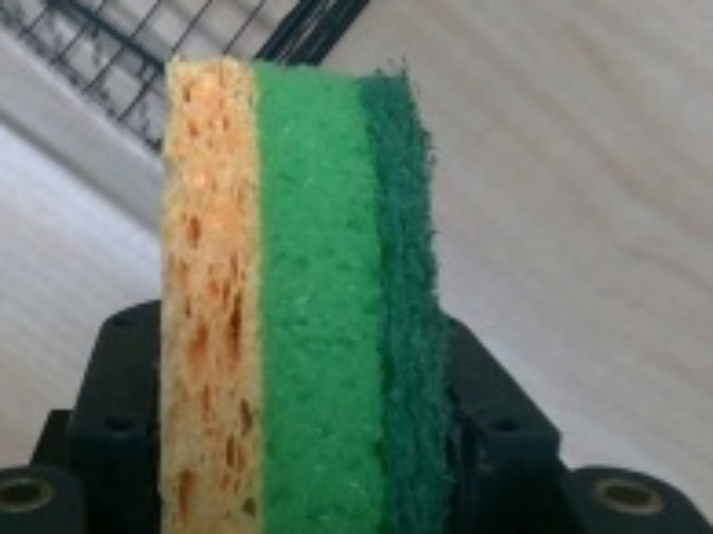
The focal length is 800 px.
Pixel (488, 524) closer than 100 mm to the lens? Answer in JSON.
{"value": true}
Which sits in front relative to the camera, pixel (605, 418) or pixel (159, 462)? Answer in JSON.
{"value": "pixel (159, 462)"}
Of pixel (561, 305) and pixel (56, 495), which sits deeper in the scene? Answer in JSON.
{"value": "pixel (561, 305)"}
